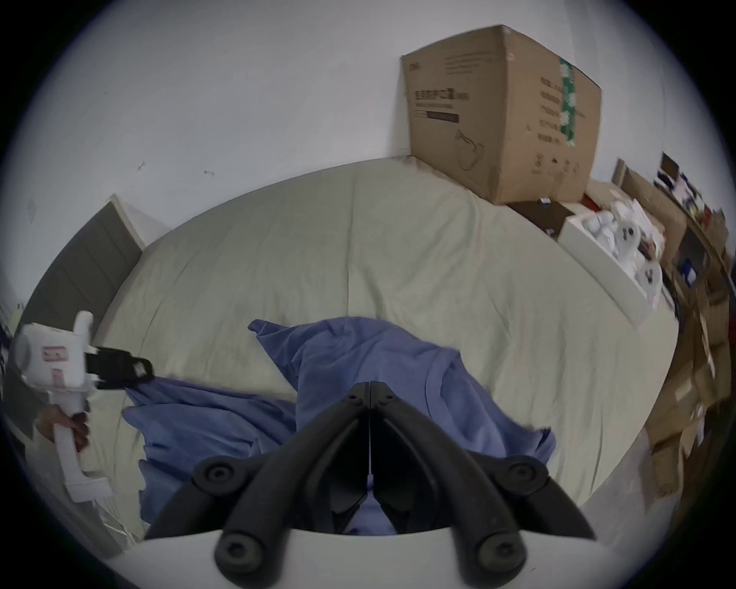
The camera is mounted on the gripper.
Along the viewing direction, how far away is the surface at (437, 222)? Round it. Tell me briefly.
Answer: The surface at (437, 222) sits 0.43 meters from the camera.
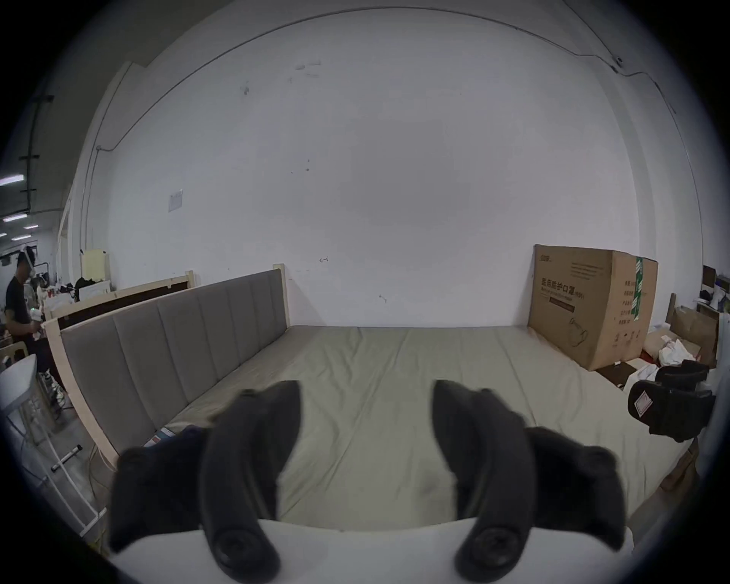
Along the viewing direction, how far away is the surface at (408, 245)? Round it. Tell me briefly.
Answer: The surface at (408, 245) sits 1.12 meters from the camera.
